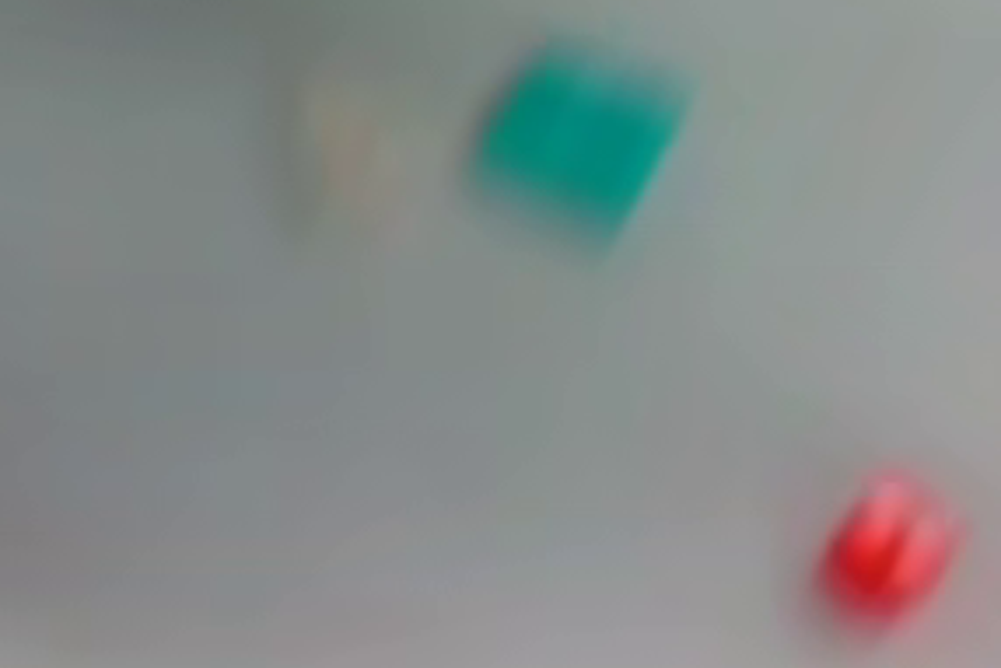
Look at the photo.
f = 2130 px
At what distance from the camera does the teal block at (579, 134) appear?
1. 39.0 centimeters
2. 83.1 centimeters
1
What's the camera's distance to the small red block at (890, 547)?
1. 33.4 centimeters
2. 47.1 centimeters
1
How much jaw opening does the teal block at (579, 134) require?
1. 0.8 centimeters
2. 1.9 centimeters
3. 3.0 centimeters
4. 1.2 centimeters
3
